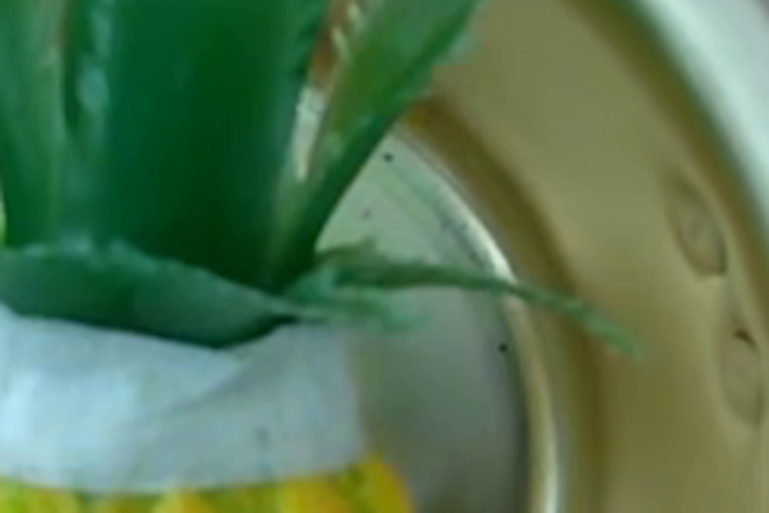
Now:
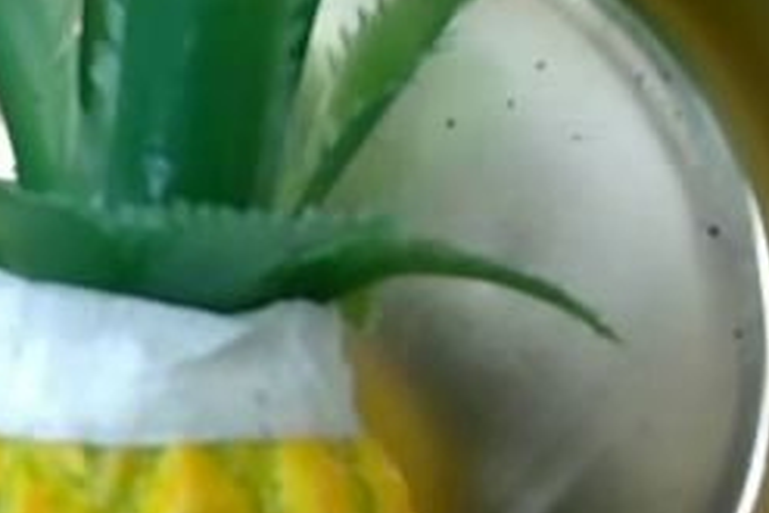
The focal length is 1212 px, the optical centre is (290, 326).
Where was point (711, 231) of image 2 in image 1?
[500, 346]
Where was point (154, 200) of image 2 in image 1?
moved
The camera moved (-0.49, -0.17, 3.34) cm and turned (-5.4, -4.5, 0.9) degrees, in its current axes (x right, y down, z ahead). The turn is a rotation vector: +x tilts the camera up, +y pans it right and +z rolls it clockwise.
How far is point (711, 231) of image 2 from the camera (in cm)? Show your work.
Match in image 1: (500, 346)
Lens distortion: small
Corrected for the turn = (500, 346) rotated by (5.4, 4.5, -0.9) degrees = (600, 227)
Parallax in x = 600 − 711 = -111 px
Pixels from centre = 600 − 290 = 310 px
Depth = (focal length × move right − pixels from centre × move ahead) ÷ parallax = (1212 × (-0.49) − 310 × 3.34) ÷ (-111) = (-593.88 − 1035.4) ÷ (-111) = -1629.28 ÷ (-111) = 14.7 cm
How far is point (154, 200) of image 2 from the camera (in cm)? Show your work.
Match in image 1: it moved, so can't triangulate
Depth ≈ 9.3 cm
